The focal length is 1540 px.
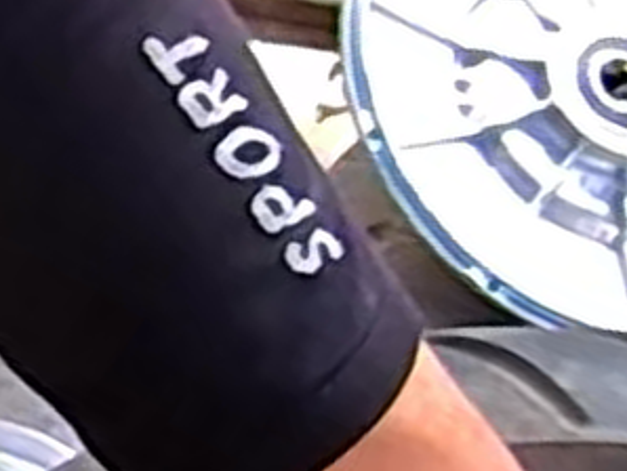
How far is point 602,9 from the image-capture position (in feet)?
2.073

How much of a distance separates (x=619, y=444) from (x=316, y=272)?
9.4 centimetres

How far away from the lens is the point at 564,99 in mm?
600

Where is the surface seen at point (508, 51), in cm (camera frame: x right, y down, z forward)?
(7.6, -7.2, 61.0)

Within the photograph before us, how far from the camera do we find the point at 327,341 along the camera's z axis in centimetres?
23.3

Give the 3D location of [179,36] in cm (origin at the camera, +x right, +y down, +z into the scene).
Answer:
(-2.0, -3.0, 23.0)

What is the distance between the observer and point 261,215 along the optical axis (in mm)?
233

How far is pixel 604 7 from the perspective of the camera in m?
0.633

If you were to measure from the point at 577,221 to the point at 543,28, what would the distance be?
81 millimetres

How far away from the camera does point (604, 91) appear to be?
1.986ft

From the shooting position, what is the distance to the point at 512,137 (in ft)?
1.944

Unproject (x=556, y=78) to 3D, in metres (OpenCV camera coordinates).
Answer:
(0.094, -0.061, 0.603)

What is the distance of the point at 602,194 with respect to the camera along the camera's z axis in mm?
598

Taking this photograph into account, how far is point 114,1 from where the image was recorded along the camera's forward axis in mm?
223
